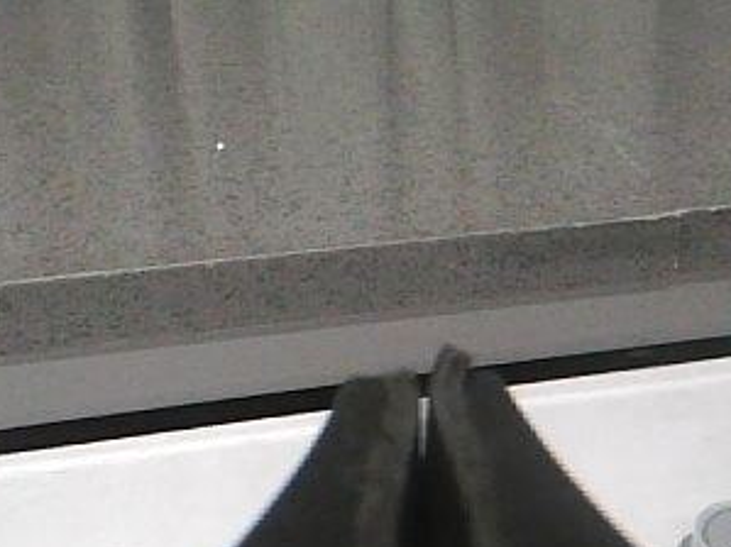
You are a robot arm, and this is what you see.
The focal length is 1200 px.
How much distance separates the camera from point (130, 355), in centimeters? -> 61.8cm, roughly.
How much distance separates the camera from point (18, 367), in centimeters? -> 61.1cm, roughly.
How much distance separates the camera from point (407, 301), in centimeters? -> 62.3cm, roughly.
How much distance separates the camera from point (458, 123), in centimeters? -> 75.3cm, roughly.
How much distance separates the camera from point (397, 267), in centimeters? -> 61.3cm, roughly.
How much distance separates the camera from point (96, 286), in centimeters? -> 59.3cm, roughly.
